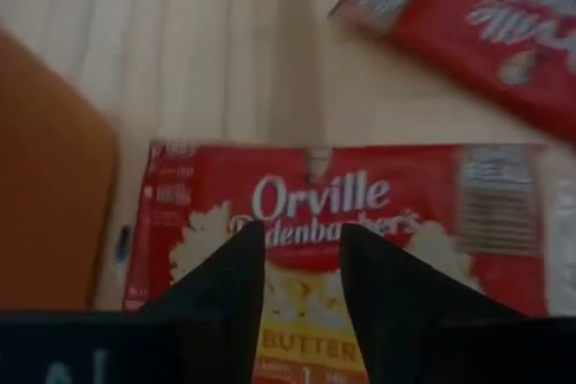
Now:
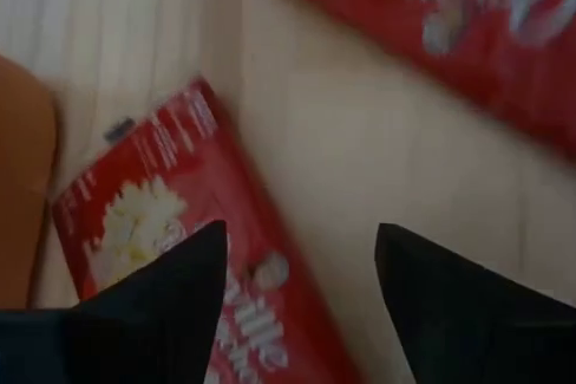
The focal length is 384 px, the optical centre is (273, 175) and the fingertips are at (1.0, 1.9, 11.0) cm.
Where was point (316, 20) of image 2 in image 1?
[394, 58]
